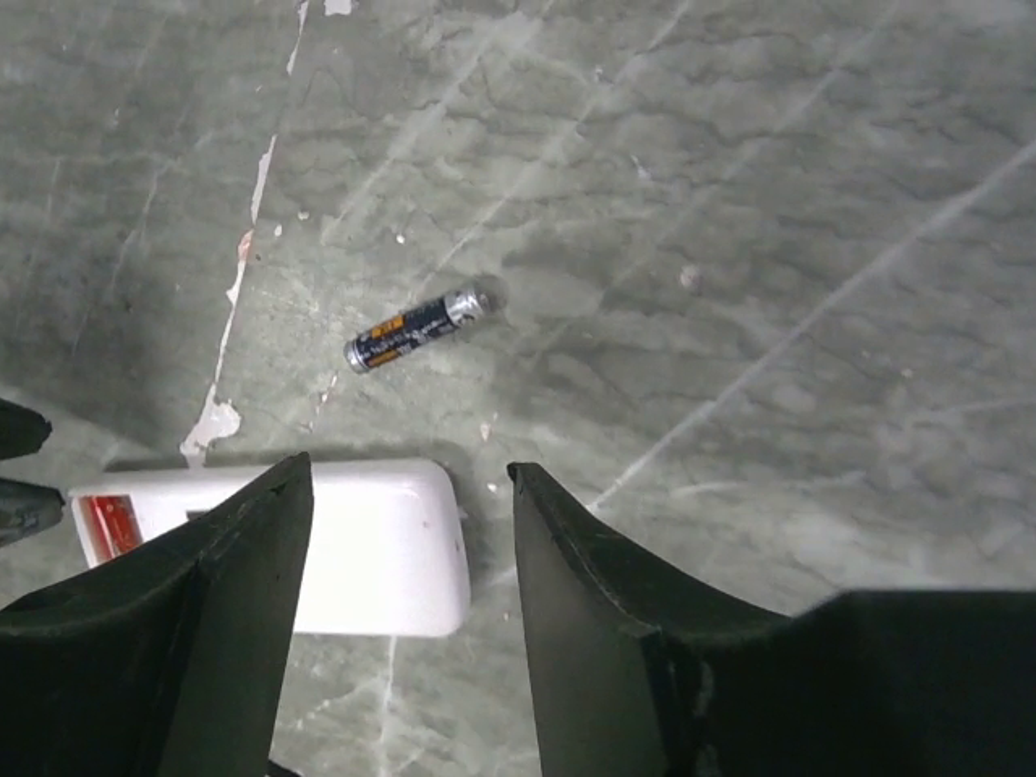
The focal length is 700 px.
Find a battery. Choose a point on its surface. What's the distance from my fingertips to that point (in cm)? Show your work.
Where the fingertips would meet: at (409, 473), depth ~ 14.9 cm
Battery: at (445, 314), depth ~ 18.4 cm
Forward = object depth - fingertip depth = 18.4 - 14.9 = 3.5 cm
Right of the fingertips ~ 0.8 cm
Down from the fingertips ~ -3.7 cm
Total distance = sqrt(forward**2 + right**2 + down**2) = sqrt(3.5**2 + 0.8**2 + (-3.7)**2) = 5.2 cm
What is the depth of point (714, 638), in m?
0.042
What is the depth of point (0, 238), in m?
0.225
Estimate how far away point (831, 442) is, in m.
0.177
